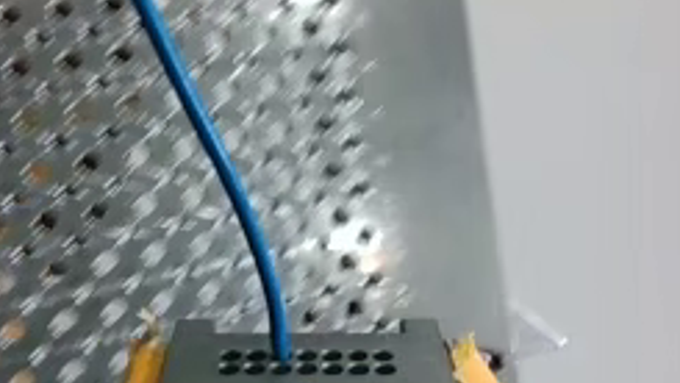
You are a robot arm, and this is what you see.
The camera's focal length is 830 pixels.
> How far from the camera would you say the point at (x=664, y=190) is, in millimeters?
~437 millimeters
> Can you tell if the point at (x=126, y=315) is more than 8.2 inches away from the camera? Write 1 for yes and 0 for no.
1
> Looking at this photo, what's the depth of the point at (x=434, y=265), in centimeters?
~37.1 centimeters
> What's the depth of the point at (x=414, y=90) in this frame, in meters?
~0.371 meters
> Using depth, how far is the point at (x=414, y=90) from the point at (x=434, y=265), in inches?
~3.0 inches
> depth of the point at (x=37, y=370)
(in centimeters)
~32.0 centimeters
